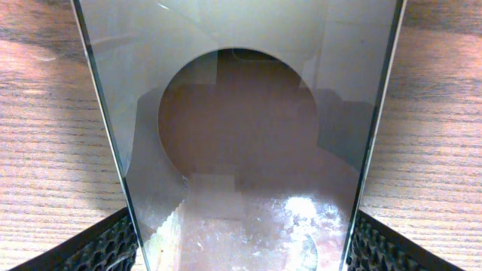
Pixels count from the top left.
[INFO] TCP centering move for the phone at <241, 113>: right 0.000 m, up 0.046 m
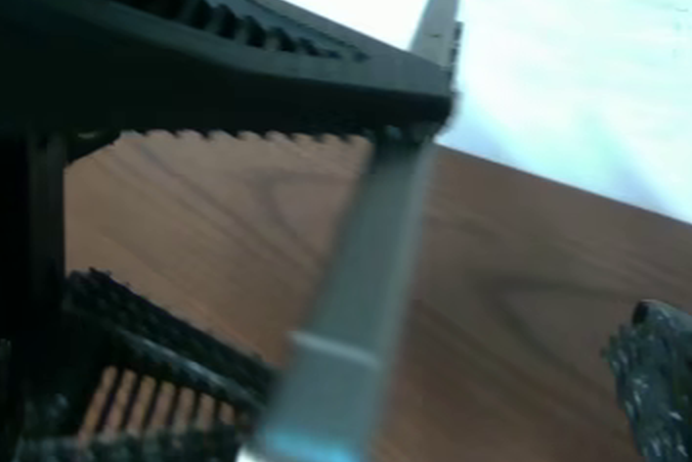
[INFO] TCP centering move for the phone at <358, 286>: right 0.007 m, up 0.030 m
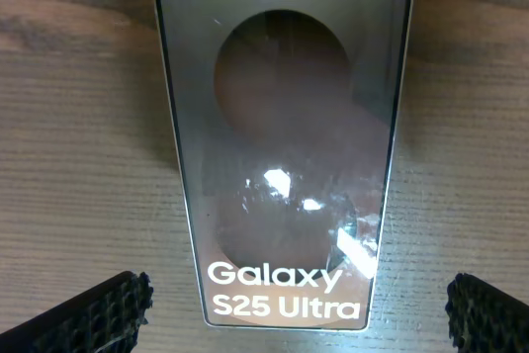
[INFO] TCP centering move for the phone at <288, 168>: left 0.003 m, up 0.024 m
